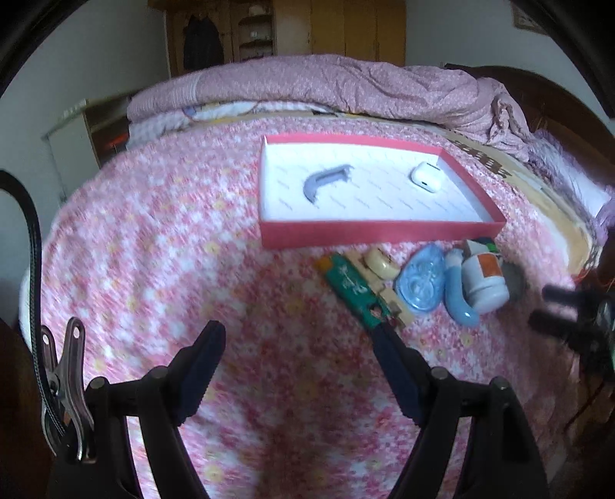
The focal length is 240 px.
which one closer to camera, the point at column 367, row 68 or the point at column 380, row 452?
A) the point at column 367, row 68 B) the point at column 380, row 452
B
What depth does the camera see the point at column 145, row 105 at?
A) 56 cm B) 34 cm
A
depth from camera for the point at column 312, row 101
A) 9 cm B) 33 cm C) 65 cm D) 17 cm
C
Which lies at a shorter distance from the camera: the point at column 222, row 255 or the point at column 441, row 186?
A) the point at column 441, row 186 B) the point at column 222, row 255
B
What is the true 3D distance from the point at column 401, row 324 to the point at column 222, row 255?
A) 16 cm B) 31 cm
A
